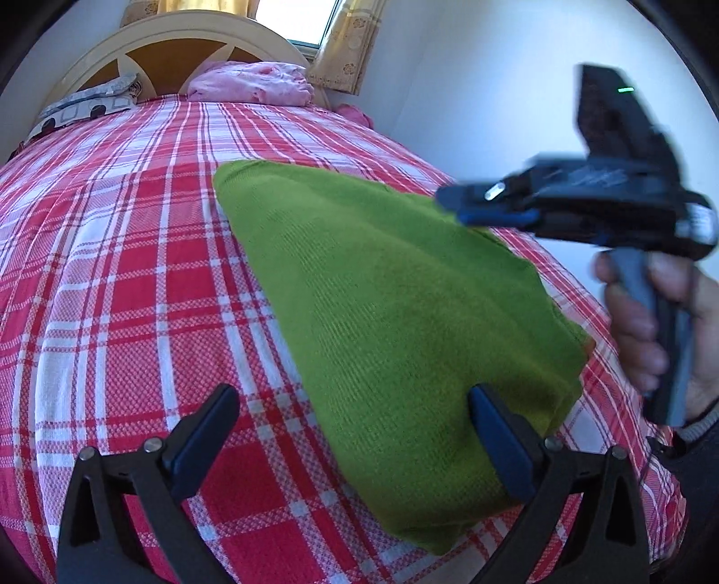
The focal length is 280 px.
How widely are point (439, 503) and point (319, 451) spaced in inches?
2.59

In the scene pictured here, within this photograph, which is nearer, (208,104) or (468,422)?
(468,422)

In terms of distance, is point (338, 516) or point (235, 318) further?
point (235, 318)

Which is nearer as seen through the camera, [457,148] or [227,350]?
[227,350]

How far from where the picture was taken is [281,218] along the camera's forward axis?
176 mm

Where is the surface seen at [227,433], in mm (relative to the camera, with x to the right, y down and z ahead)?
(-50, 52, 97)

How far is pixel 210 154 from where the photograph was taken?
32.8 centimetres

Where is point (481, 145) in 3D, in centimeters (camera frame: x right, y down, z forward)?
(73.9, -89.6, 120.5)

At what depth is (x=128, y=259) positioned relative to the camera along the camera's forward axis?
0.16m

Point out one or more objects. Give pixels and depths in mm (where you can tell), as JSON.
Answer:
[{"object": "pink pillow", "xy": [252, 83], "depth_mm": 807}, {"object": "white wall", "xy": [485, 77]}, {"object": "patterned pillow", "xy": [86, 106]}, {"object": "folded green knit garment", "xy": [387, 310], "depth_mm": 119}]

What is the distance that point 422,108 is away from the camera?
1463mm

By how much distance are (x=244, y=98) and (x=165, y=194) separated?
0.95 m

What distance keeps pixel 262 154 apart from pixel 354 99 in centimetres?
157.8

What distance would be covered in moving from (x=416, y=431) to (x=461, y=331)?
0.06 m

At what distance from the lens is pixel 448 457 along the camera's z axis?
0.290 feet

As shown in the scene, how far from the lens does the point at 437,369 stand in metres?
0.11

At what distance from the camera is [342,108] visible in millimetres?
1334

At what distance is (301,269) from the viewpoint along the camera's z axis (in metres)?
0.15
